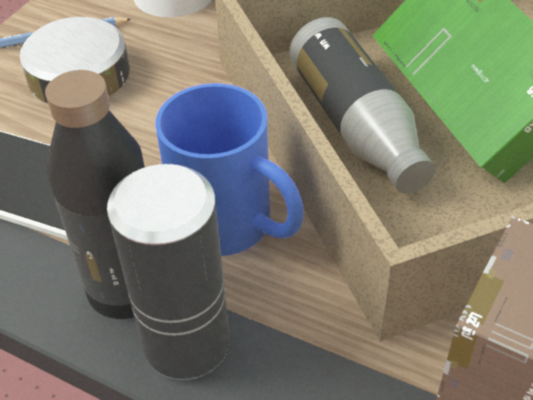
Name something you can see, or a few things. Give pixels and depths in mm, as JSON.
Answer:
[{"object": "bottle", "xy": [361, 102], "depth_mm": 558}, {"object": "can", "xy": [172, 267], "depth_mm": 388}]

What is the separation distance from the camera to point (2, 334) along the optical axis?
1.637 ft

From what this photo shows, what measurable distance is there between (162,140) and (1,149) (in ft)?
0.60

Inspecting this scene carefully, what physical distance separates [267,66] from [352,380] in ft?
0.73

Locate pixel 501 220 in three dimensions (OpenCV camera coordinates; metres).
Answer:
(0.134, 0.012, 0.449)

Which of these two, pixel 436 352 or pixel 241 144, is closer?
pixel 436 352

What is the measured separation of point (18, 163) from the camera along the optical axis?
1.926 ft

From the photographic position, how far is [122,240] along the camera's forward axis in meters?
0.38

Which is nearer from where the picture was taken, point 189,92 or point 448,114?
point 189,92

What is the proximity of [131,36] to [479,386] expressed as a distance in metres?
0.49

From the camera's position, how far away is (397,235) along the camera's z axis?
53.7 cm

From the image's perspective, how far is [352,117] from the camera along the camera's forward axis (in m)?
0.56

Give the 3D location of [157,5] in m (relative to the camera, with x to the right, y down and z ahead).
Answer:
(-0.099, -0.177, 0.717)

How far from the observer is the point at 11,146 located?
60.0 centimetres

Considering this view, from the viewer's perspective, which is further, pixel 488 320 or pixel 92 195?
pixel 92 195

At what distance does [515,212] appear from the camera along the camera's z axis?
453 mm

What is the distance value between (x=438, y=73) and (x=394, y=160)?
97 millimetres

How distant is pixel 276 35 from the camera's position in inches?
26.19
